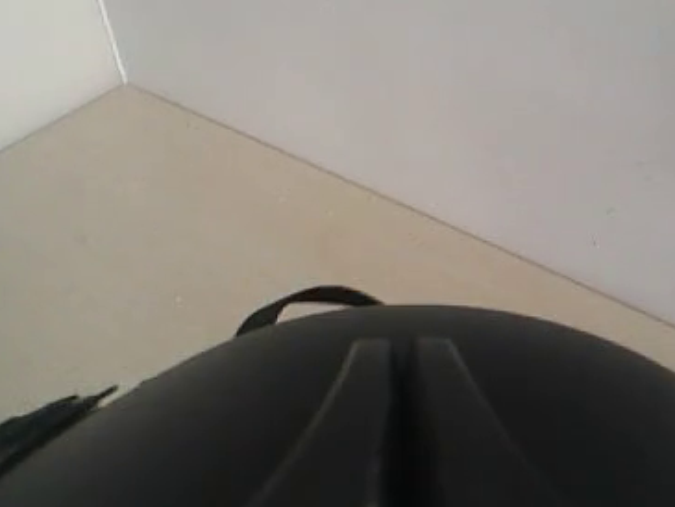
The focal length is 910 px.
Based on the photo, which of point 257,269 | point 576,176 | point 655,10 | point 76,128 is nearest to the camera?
point 655,10

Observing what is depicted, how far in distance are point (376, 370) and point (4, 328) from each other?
686 millimetres

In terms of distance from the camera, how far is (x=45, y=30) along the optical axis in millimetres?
919

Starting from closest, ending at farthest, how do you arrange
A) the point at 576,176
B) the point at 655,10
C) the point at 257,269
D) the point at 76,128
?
the point at 655,10
the point at 576,176
the point at 257,269
the point at 76,128

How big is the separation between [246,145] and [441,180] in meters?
0.24

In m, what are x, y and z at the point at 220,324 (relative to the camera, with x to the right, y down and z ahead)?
(-0.088, 0.053, 0.709)

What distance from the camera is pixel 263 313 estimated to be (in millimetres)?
702

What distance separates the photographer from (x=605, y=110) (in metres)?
0.58

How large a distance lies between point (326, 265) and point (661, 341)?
26.5 cm

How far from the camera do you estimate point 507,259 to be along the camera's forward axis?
72.8 cm

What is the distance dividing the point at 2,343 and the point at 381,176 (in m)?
0.33

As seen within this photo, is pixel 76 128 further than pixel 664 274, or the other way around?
pixel 76 128

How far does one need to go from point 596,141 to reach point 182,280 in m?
0.35

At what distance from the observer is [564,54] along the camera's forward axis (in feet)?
1.88

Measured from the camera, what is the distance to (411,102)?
0.71m

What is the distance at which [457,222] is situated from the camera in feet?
2.50

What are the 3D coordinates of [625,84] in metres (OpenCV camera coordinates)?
(0.181, -0.106, 0.556)

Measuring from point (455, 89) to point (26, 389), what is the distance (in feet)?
1.24

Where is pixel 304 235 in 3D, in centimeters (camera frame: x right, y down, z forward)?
(-2.8, -1.5, 77.8)

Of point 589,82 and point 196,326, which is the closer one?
point 589,82

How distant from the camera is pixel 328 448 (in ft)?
0.30

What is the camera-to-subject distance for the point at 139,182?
2.854ft

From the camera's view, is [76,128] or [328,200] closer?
[328,200]
